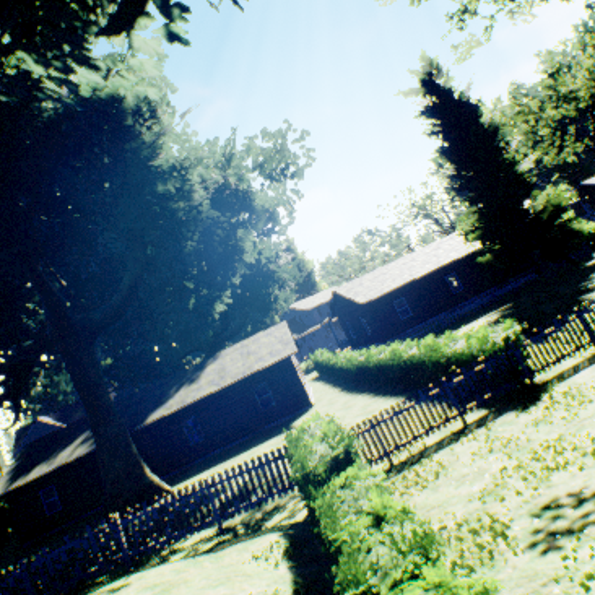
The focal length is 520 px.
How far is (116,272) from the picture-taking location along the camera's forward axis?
95.5 feet

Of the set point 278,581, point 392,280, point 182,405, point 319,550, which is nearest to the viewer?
point 278,581

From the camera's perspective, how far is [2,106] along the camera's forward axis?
20.4 meters

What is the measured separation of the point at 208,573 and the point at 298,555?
1891 mm

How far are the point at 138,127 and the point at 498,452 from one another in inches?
730

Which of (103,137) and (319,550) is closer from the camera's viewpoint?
(319,550)

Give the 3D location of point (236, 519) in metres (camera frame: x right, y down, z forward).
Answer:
(-2.01, 6.88, 17.57)

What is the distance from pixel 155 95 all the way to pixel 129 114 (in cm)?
1445

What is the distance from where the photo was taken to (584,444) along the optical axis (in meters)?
11.2

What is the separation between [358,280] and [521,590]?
39.8 meters

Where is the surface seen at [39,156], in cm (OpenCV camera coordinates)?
(-1135, -622, 2156)

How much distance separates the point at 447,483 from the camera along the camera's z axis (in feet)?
41.1

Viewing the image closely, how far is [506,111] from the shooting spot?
205 feet

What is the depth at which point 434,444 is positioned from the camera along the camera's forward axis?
1564cm

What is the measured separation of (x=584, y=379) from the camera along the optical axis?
15.0 metres

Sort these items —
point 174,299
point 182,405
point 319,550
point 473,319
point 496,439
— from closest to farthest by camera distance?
point 319,550
point 496,439
point 174,299
point 182,405
point 473,319

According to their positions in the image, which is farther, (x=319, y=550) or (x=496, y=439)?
(x=496, y=439)

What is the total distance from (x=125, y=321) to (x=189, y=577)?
860 inches

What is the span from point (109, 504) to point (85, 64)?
87.7ft

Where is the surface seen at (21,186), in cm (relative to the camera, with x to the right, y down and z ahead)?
(-1138, -463, 2033)

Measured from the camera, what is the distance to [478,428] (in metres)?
15.2

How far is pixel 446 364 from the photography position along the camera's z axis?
69.3 feet
